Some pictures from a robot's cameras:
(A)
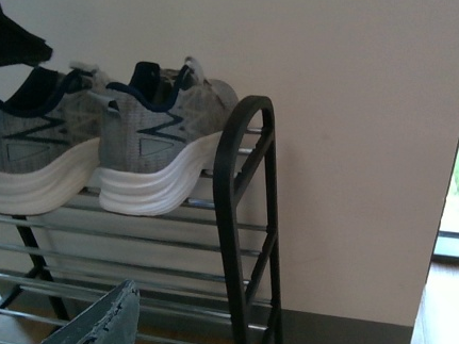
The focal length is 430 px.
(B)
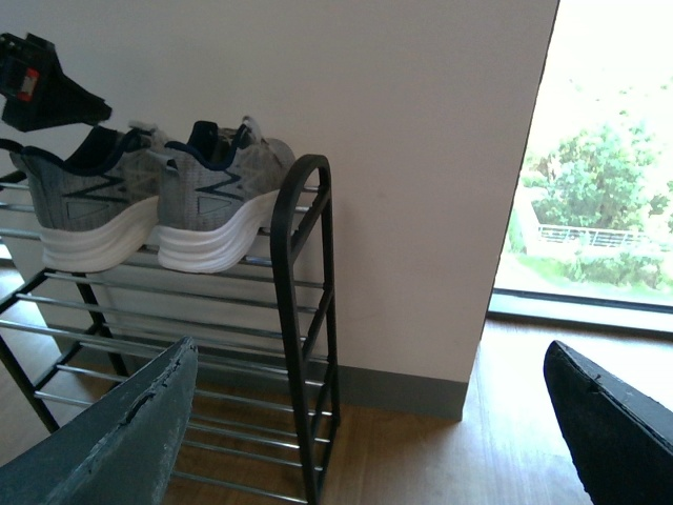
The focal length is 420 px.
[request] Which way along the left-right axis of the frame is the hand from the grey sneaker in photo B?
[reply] Right
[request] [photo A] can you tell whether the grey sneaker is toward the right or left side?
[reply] Left
